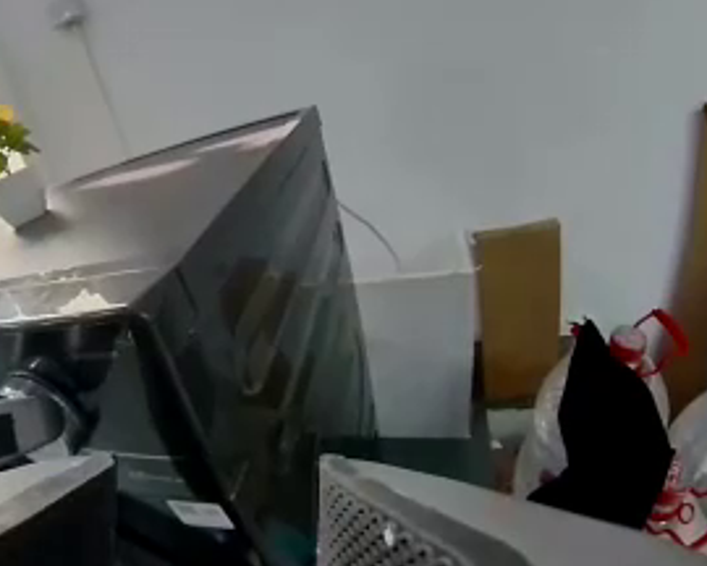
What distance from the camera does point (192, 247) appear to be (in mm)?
194

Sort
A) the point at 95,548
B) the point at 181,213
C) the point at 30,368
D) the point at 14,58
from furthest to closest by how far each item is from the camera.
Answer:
the point at 14,58 > the point at 181,213 > the point at 30,368 > the point at 95,548

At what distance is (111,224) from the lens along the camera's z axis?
0.27 m

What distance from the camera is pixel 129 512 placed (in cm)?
23.2

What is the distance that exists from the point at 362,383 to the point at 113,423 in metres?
0.56

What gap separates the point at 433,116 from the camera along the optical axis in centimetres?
82.0

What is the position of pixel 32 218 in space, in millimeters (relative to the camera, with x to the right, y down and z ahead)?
(-406, -85, 391)

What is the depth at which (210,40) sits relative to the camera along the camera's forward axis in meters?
0.73

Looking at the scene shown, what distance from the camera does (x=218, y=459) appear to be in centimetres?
20.0

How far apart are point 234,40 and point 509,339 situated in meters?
0.95

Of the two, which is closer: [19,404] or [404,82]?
[19,404]

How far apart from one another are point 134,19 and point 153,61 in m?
0.11

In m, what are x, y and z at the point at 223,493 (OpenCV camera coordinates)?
(-0.069, 0.126, 0.209)

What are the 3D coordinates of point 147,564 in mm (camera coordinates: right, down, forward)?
(-153, 244, 262)

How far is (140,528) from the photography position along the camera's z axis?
244 millimetres

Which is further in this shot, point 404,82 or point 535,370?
point 535,370

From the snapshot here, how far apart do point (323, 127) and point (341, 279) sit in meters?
0.43

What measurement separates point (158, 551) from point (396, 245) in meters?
0.83

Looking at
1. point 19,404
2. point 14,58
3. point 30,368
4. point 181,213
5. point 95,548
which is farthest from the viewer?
point 14,58

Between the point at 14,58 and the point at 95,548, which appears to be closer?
the point at 95,548

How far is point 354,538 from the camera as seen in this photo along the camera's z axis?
0.275ft

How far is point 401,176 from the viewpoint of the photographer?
0.90m

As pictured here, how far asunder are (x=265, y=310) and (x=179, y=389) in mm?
116
